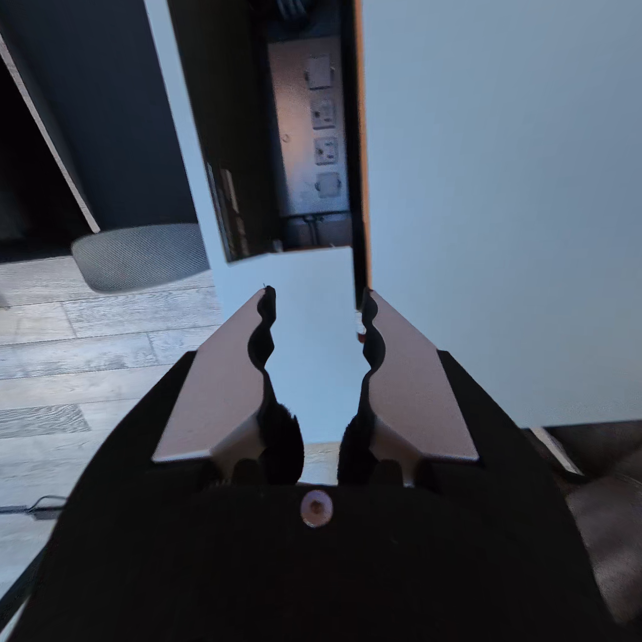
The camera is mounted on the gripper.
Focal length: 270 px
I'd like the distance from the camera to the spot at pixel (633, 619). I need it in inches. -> 11.2 inches or so.
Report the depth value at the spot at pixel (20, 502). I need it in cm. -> It's roughly 152.1 centimetres from the lens.
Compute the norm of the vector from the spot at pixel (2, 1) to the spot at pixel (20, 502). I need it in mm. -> The distance is about 2227 millimetres.
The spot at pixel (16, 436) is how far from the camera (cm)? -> 134.8 centimetres or so.
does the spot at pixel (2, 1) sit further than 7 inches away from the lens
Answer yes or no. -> yes
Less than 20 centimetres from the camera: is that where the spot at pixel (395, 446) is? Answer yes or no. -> yes
